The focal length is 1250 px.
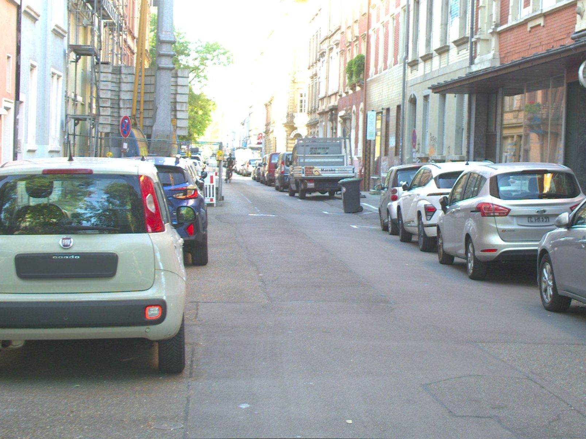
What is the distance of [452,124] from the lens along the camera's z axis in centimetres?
4122

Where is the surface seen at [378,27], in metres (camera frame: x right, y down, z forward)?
(4.09, -9.06, 59.72)

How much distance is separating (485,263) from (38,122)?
16793 millimetres

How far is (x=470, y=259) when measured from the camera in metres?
17.3

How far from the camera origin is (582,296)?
1299 cm

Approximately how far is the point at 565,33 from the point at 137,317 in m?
21.1

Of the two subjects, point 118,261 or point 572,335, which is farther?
point 572,335

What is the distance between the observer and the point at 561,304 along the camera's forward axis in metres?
13.7

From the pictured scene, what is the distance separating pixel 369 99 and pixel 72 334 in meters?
55.5

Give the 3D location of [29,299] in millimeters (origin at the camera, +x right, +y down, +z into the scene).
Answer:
(-1770, 535, 8399)

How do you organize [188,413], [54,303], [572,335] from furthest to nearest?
[572,335] → [54,303] → [188,413]

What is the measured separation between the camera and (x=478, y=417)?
25.1 feet

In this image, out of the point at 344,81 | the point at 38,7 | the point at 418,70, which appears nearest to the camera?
the point at 38,7

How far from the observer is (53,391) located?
841 centimetres

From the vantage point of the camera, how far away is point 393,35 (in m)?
55.9

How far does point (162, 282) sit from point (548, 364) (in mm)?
3387

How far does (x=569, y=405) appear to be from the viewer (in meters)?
8.25

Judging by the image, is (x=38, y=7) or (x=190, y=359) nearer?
(x=190, y=359)

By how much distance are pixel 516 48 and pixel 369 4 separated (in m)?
33.5

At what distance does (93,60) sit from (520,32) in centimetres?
1699

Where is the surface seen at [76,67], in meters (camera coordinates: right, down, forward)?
(-6.32, -4.43, 36.56)

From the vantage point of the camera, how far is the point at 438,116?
44.1 m

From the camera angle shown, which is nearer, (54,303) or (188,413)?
(188,413)
